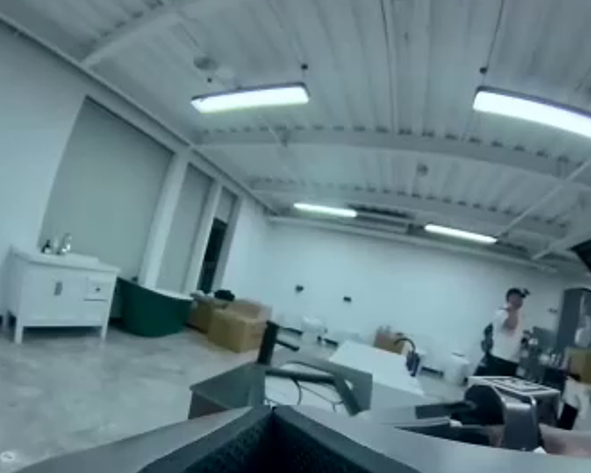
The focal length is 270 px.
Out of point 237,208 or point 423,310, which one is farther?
point 237,208

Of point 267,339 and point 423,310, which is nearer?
point 267,339

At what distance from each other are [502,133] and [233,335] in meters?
3.880

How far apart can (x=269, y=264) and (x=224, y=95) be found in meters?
3.804

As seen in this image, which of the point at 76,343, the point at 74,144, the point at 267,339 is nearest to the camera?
the point at 267,339

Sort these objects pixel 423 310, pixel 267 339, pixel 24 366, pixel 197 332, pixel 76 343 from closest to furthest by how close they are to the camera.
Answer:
pixel 267 339 < pixel 24 366 < pixel 76 343 < pixel 197 332 < pixel 423 310

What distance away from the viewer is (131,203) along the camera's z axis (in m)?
3.265

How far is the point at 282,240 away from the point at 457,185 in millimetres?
3379

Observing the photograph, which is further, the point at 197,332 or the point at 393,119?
the point at 197,332

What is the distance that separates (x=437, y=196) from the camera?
4114mm

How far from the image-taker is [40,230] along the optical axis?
203.7cm

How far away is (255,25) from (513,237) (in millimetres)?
4961

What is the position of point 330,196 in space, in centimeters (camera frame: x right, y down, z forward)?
(61.4, -71.1, 479.8)

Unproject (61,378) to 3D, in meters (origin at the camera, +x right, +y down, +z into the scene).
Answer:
(-1.674, 0.987, 1.359)

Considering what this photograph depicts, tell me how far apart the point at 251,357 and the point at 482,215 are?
161.06 inches

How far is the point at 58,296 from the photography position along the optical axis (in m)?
1.900

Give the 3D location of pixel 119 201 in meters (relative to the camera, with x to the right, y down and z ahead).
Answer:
(-2.245, -0.508, 3.081)

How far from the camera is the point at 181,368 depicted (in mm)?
2334

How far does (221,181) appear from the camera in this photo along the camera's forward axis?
481.7 cm

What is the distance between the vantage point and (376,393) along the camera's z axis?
5.814ft

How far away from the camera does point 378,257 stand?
510.6 centimetres

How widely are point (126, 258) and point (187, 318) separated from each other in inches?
47.23

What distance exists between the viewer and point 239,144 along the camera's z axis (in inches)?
141.09
